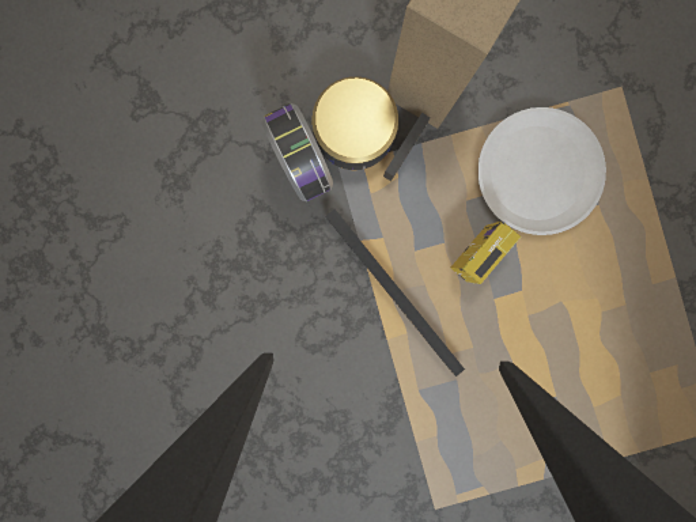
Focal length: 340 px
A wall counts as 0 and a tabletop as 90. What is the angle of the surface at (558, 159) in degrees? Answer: 90
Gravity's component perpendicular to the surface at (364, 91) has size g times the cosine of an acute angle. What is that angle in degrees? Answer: 0
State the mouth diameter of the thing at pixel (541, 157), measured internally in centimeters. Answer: 13
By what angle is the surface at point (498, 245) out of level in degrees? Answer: 0
